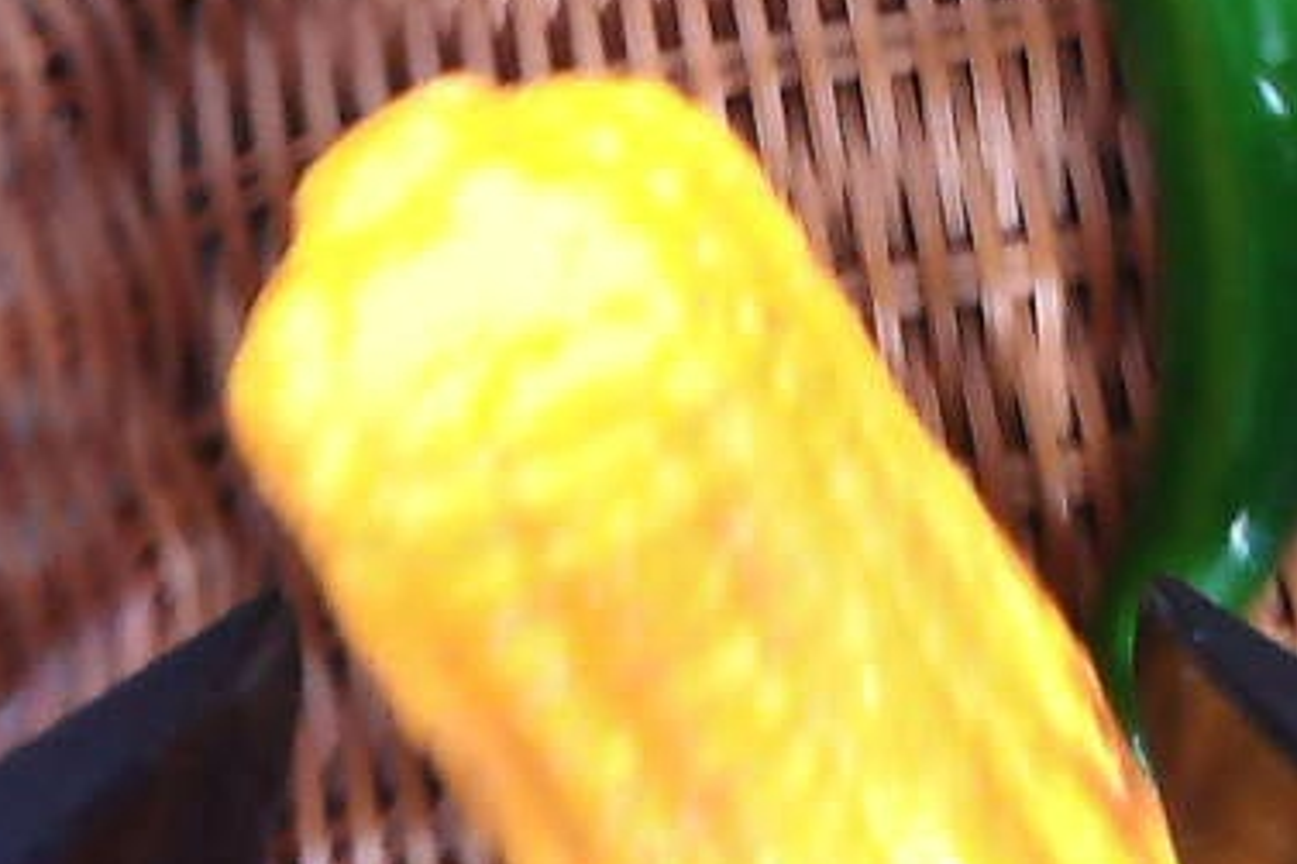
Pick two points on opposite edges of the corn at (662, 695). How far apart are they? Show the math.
Real span ≈ 4.5 cm
Edges: (473, 822), (971, 490)
Span in the image = √((971 - 473)² + (822 - 490)²) = 599 px
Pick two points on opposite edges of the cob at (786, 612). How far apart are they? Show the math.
Real span ≈ 4.5 cm
Edges: (473, 822), (971, 490)
Span in the image = √((971 - 473)² + (822 - 490)²) = 599 px
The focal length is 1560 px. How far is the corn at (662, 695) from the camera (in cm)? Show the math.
Depth = focal length × real span / span in the image = 1560 × 4.5 / 599 = 11.7 cm
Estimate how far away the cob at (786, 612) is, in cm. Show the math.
Depth = focal length × real span / span in the image = 1560 × 4.5 / 599 = 11.7 cm
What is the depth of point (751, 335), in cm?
10.7
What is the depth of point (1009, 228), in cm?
15.6
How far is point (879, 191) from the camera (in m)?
0.155
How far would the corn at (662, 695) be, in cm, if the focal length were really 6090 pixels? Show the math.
Depth = focal length × real span / span in the image = 6090 × 4.5 / 599 = 45.8 cm
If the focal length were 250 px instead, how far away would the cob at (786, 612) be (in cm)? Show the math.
Depth = focal length × real span / span in the image = 250 × 4.5 / 599 = 1.9 cm
